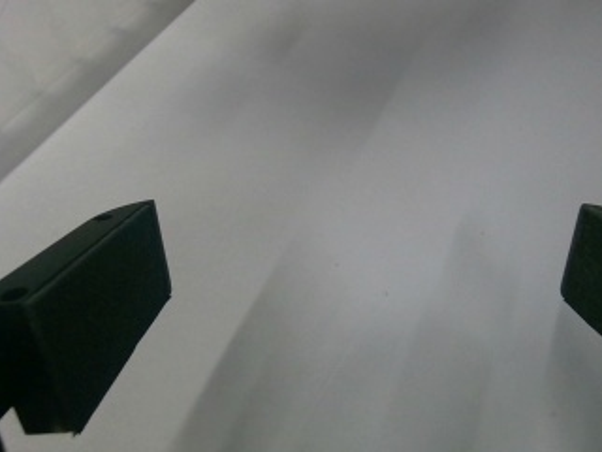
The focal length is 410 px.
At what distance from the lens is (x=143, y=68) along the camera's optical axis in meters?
0.196

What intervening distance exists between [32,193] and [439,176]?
155 mm

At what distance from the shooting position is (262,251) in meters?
0.139

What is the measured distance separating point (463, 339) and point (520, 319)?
0.018m

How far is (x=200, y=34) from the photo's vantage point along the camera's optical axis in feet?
0.671

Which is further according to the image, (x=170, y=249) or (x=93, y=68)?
(x=93, y=68)

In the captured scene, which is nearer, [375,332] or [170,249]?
[375,332]

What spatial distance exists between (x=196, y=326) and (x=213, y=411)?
26mm

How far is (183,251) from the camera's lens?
144 millimetres

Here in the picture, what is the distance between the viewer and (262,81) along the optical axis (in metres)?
0.182

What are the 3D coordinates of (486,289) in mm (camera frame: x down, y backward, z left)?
(19, -121, -57)

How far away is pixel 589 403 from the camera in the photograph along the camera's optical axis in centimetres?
10.1

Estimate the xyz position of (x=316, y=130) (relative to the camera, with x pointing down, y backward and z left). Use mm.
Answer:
(-38, -163, -7)

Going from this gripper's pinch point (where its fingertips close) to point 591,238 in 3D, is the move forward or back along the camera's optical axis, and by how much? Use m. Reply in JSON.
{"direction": "back", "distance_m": 0.035}

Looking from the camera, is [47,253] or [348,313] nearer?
[47,253]

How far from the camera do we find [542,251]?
125 millimetres

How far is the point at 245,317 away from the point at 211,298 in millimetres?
13

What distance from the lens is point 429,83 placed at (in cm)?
16.8

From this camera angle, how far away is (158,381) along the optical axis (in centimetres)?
12.2

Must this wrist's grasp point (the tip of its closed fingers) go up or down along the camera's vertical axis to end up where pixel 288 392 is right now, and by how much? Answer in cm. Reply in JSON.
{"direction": "down", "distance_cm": 4.5}

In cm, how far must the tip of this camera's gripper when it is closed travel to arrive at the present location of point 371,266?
2.4

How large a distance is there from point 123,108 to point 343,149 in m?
0.100

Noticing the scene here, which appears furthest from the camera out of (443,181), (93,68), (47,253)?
(93,68)

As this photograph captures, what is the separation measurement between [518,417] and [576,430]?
0.57 inches

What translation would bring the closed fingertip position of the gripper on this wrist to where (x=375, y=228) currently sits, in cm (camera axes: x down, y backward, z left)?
(-0.1, -2.7, -0.6)

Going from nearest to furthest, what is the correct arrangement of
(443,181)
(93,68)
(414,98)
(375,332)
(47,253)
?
(47,253), (375,332), (443,181), (414,98), (93,68)

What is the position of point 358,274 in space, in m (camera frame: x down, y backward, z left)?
(0.015, -0.130, -0.019)
